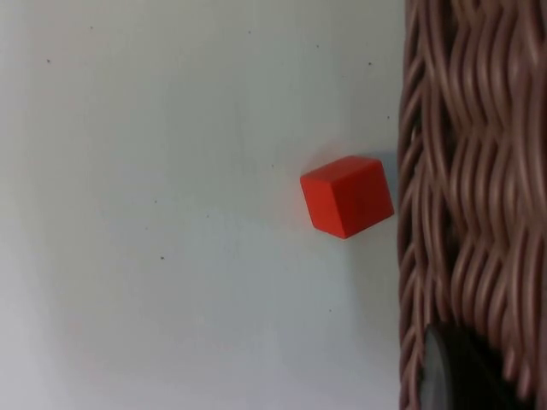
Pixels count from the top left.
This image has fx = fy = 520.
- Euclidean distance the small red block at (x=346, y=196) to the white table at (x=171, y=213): 7.8 cm
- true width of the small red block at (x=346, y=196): 4.0 cm
